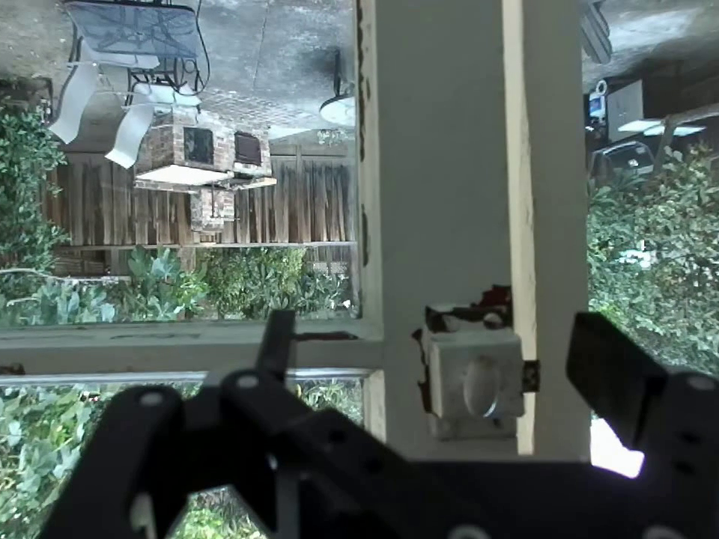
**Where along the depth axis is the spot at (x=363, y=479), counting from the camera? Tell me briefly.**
Close to 82 millimeters.

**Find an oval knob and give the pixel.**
(x=481, y=386)

